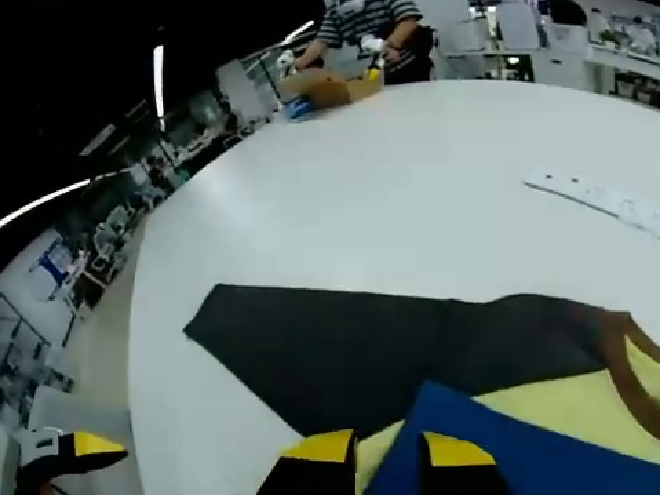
From the camera's point of view, which is nearer: the spot at (199, 276) or the spot at (157, 146)?
spot at (199, 276)
what depth is the cardboard box located at (324, 84) at
(Unit: millimetres) Digits only.
1031
Say the depth of the spot at (294, 184). (Unit: millimetres) Digits only.
566
Depth reading at the spot at (252, 306)? (Unit: millimetres) Digits only.
325
